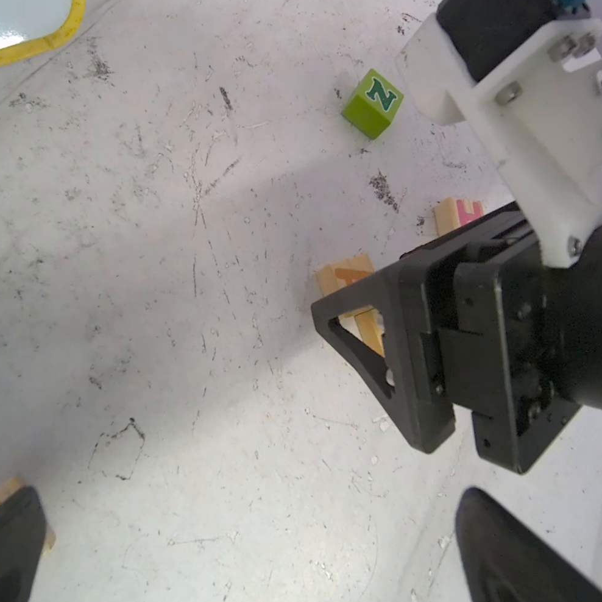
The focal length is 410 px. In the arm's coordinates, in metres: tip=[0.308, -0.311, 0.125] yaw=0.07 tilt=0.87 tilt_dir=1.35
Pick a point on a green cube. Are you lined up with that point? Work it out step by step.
Green cube: pixel (376, 100)
Going straight down, the gripper lands at: (180, 477)
Offset right in the picture ≈ 0.110 m
Offset up in the picture ≈ 0.212 m
Picture right, in the arm's axes = (cos(yaw), sin(yaw)) = (cos(0.07), sin(0.07)) = (0.998, 0.070)
Picture up, in the arm's axes = (-sin(yaw), cos(yaw)) = (-0.070, 0.998)
Move = offset right × picture right + offset up × picture up = 0.110 × (0.998, 0.070) + 0.212 × (-0.070, 0.998) = (0.095, 0.219) m
Goal = tip + move = (0.308, -0.311) + (0.095, 0.219) = (0.403, -0.092) m
Distance to move = √(0.095² + 0.219²) = 0.239 m
Lined up (within 0.02 m)? 0.239 ≥ 0.02, so no
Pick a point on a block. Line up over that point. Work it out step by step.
Block: pixel (457, 212)
Going straight down, the gripper lands at: (180, 477)
Offset right in the picture ≈ 0.172 m
Offset up in the picture ≈ 0.149 m
Picture right, in the arm's axes = (cos(yaw), sin(yaw)) = (cos(0.07), sin(0.07)) = (0.998, 0.070)
Picture up, in the arm's axes = (-sin(yaw), cos(yaw)) = (-0.070, 0.998)
Move = offset right × picture right + offset up × picture up = 0.172 × (0.998, 0.070) + 0.149 × (-0.070, 0.998) = (0.161, 0.161) m
Goal = tip + move = (0.308, -0.311) + (0.161, 0.161) = (0.469, -0.150) m
Distance to move = √(0.161² + 0.161²) = 0.228 m
Lined up before moving (within 0.02 m)? 0.228 ≥ 0.02, so no
